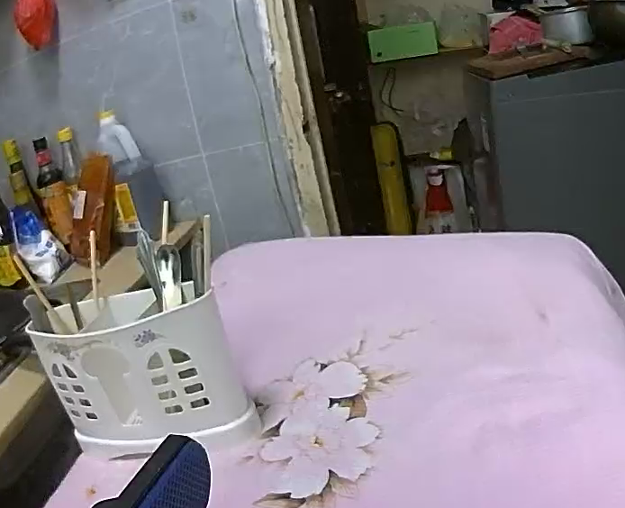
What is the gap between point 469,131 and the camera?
175.1 cm

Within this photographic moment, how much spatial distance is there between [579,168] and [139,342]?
115.2 centimetres

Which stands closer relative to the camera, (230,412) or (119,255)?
(230,412)

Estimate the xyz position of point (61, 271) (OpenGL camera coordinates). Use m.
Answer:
(-0.490, -0.028, -0.994)

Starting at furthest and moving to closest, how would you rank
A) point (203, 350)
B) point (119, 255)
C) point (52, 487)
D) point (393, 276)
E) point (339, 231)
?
point (339, 231)
point (119, 255)
point (393, 276)
point (52, 487)
point (203, 350)

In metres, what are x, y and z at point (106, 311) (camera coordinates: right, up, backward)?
(-0.186, -0.048, -0.471)

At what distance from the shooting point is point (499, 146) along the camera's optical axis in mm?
1227

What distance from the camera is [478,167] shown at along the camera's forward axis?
5.178 ft

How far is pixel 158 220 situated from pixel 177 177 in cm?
9.1

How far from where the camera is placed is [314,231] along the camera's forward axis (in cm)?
104.3

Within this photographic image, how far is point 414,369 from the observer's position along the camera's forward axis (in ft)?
1.509

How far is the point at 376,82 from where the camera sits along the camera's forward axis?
82.12 inches

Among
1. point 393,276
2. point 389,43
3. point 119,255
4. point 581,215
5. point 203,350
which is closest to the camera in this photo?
point 203,350

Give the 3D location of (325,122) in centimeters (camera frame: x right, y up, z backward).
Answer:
(2.0, 25.1, -104.7)

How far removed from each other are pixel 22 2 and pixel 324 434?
0.979 m

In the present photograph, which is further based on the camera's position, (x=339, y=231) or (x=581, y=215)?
(x=581, y=215)

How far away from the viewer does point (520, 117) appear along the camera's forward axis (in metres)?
1.190

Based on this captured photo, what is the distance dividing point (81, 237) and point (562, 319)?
0.834 metres

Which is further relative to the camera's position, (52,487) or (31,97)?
(31,97)

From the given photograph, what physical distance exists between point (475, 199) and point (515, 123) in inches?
26.30

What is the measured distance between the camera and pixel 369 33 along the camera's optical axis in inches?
75.98

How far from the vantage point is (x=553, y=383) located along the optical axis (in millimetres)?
386

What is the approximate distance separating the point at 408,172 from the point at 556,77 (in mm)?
943
